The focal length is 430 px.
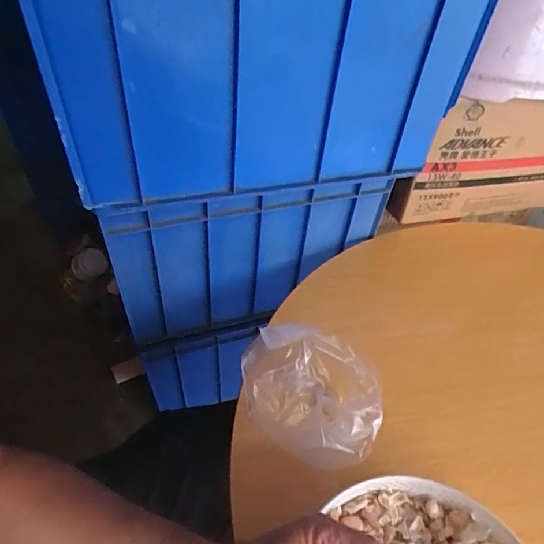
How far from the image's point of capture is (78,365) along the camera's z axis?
113.5cm

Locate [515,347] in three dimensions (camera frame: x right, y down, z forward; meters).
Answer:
(0.350, 0.109, 0.620)

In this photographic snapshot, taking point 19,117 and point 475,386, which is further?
point 19,117

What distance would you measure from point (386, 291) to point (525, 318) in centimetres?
22.0

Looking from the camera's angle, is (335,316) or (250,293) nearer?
(335,316)

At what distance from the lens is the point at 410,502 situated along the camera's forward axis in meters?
0.455

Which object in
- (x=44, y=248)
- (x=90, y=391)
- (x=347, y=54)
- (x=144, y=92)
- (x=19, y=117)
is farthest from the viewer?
(x=44, y=248)

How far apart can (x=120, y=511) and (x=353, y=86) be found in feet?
1.760

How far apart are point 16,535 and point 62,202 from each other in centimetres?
112.1

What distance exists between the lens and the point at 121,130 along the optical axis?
47.5cm

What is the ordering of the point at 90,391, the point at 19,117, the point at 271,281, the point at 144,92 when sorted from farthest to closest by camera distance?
the point at 90,391 → the point at 19,117 → the point at 271,281 → the point at 144,92

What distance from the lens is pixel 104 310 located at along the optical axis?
3.921ft

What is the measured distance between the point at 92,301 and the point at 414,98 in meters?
0.995

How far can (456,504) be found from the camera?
0.434 meters

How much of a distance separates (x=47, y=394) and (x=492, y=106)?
1.162 metres

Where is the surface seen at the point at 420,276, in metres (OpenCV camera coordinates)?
(0.250, 0.007, 0.726)

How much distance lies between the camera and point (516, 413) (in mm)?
546

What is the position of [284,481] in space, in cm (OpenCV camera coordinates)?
(1.4, 23.3, 47.8)

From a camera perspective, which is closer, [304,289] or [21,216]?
[304,289]

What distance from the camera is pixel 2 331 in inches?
48.04

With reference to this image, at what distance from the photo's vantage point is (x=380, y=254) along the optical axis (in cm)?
74.0

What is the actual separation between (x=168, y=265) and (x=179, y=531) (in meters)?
0.414

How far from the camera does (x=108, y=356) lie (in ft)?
3.722
